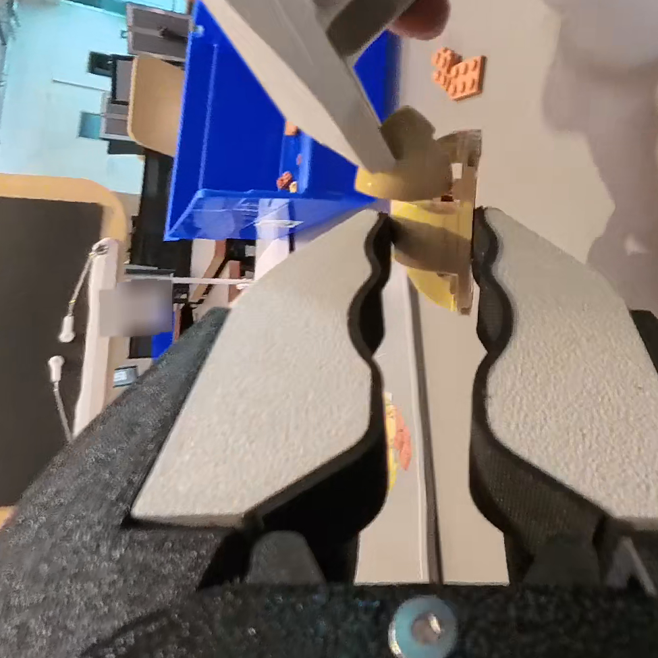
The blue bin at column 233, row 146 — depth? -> around 0.558 m
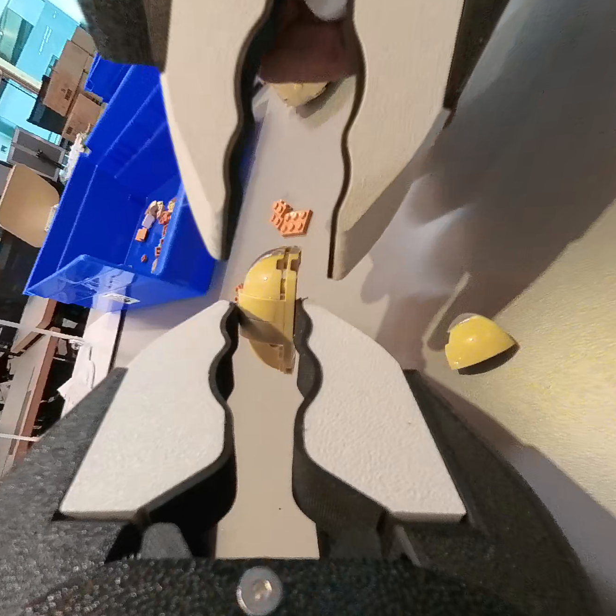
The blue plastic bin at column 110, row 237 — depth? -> around 0.506 m
